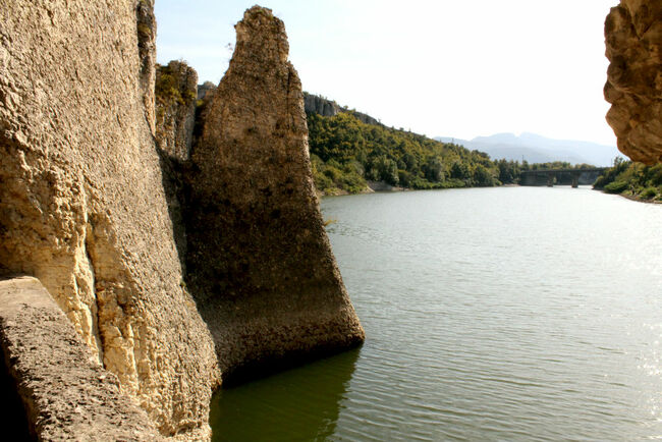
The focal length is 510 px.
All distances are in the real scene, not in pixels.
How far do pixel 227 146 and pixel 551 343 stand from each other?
32.4 feet

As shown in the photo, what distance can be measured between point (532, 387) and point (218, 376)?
21.9 feet

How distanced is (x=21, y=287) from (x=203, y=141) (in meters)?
7.04

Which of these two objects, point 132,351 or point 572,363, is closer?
point 132,351

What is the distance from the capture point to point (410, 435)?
915 cm

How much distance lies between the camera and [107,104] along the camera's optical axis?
6848mm

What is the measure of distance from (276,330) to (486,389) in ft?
15.3

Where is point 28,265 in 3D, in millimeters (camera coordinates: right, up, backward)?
(-2749, -402, -4660)

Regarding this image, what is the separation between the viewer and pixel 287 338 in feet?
36.5

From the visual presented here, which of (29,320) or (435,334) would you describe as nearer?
(29,320)

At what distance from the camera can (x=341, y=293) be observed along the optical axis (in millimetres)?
11852

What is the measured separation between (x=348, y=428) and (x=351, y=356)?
2788 millimetres

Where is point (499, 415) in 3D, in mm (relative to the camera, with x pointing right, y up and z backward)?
(3240, -3729, -9875)

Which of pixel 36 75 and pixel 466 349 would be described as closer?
pixel 36 75

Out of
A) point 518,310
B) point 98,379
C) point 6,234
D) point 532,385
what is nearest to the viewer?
point 98,379

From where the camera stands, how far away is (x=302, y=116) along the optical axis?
38.9 feet

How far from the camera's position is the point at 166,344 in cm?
701

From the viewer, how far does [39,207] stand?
4.64 m

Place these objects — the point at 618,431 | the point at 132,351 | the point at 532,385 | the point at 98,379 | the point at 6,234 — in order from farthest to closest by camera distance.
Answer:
the point at 532,385 > the point at 618,431 > the point at 132,351 > the point at 6,234 > the point at 98,379

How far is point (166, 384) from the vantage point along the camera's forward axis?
22.6ft

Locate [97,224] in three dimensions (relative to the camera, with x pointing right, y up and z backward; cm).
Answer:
(-258, -4, -566)

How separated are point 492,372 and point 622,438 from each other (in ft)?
10.00

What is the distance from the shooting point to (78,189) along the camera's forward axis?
16.9 feet
